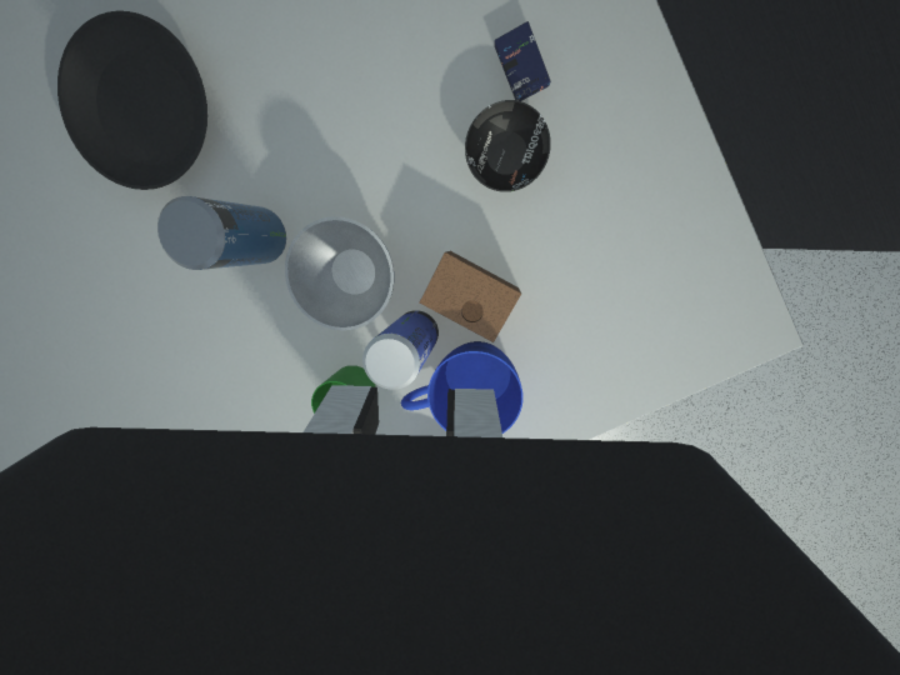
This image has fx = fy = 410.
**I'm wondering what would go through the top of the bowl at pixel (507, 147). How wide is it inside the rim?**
around 3 inches

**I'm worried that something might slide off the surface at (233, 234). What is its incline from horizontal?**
around 90 degrees

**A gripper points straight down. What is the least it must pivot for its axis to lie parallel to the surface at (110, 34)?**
around 58 degrees

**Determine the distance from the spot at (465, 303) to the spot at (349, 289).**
around 6 inches

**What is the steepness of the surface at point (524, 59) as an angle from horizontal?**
around 0 degrees

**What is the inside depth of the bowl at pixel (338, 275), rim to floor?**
around 2 inches

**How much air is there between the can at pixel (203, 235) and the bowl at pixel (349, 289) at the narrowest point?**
around 1 inch

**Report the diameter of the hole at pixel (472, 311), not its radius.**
around 1 inch

